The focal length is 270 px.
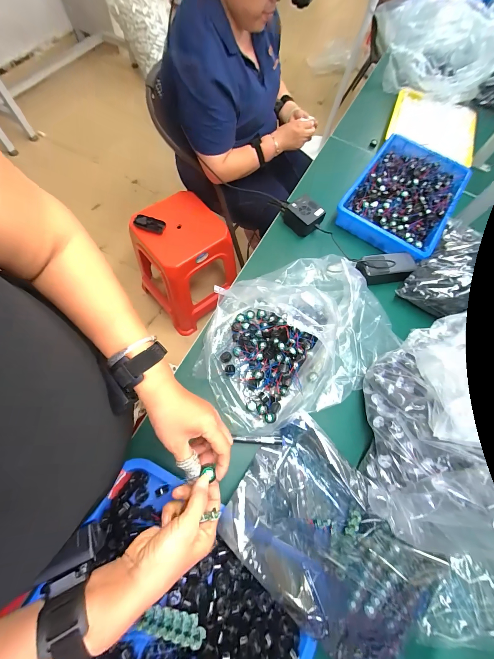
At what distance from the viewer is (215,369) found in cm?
53.5

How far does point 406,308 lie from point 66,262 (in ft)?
2.223

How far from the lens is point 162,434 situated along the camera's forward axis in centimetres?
31.2

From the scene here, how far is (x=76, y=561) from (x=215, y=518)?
138mm

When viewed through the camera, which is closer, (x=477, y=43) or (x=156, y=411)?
(x=156, y=411)

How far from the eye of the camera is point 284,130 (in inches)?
33.68

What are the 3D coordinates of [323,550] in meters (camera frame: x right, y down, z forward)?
(0.124, 0.356, 0.430)

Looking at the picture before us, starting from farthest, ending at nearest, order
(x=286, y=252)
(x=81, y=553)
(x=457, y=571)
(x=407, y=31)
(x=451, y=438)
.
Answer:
(x=407, y=31), (x=286, y=252), (x=457, y=571), (x=451, y=438), (x=81, y=553)

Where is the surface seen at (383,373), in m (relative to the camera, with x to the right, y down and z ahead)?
(0.252, 0.081, 0.491)

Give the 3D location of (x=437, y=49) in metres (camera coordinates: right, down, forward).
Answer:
(0.702, -1.031, 0.980)

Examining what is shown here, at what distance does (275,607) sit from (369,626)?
0.133 meters

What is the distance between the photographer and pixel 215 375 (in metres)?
0.534

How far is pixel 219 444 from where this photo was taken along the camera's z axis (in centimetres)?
32.1

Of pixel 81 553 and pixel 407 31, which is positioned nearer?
pixel 81 553

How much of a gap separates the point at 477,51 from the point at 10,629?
1.710m

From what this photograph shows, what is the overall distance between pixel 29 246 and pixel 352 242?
2.210 feet

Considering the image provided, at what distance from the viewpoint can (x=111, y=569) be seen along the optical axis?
0.273m

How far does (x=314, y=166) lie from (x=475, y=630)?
1.263 metres

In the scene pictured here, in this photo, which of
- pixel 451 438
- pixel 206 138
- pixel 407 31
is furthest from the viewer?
pixel 407 31

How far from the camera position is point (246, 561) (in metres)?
0.373

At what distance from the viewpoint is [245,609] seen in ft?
1.279

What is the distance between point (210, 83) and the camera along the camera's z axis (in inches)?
27.90

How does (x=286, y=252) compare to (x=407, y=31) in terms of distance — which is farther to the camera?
(x=407, y=31)
